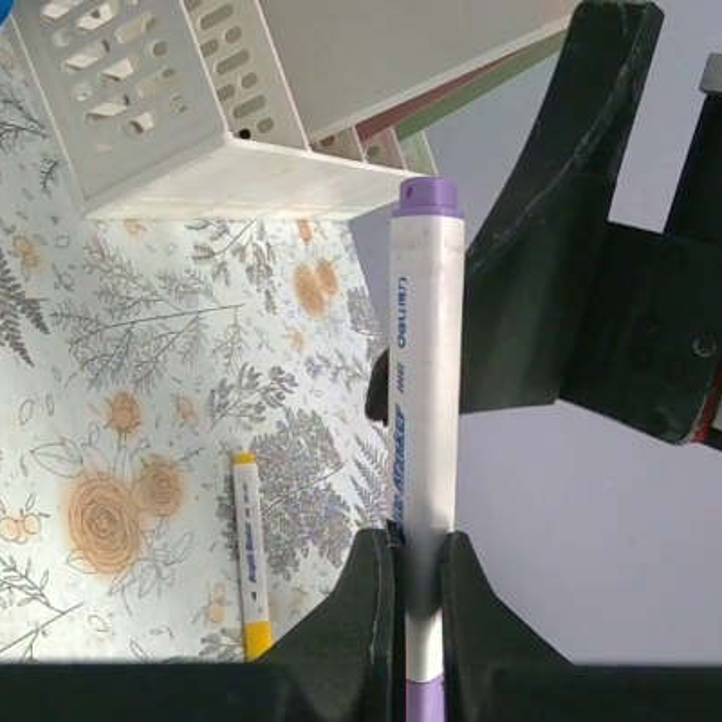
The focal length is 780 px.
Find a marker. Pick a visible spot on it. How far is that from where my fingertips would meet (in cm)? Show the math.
Where the fingertips would meet: pixel (422, 539), depth ≈ 14.9 cm
Marker: pixel (426, 217), depth ≈ 13.2 cm
Forward = object depth - fingertip depth = 13.2 - 14.9 = -1.7 cm
Right of the fingertips ≈ 0.1 cm
Down from the fingertips ≈ -5.7 cm
Total distance = √(forward² + right² + down²) = √((-1.7)² + 0.1² + (-5.7)²) = 5.9 cm
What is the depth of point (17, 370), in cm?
31.2
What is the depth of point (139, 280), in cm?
39.7
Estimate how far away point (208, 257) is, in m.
0.461
